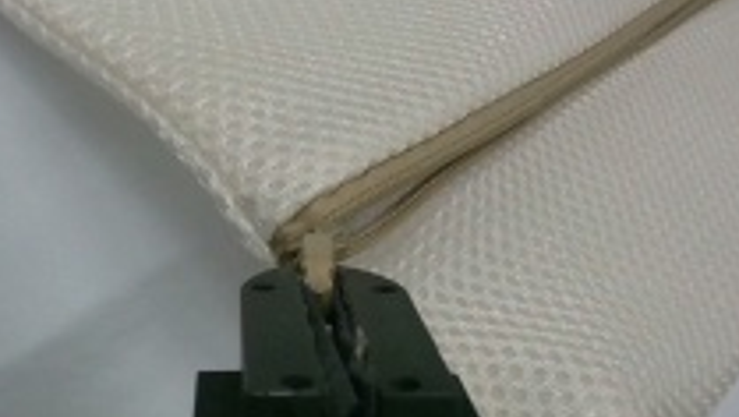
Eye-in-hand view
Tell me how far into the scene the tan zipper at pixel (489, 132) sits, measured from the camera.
19.2 centimeters

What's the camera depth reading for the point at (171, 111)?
14.9 centimeters

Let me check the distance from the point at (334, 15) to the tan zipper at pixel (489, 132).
4.9 centimeters

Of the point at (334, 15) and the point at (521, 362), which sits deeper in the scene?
the point at (334, 15)

